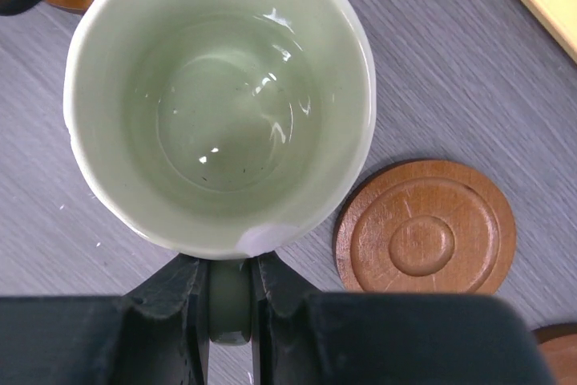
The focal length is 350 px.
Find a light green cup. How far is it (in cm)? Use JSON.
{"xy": [219, 106], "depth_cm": 13.2}
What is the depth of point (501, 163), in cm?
21.1
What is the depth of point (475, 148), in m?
0.210
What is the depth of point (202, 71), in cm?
13.0
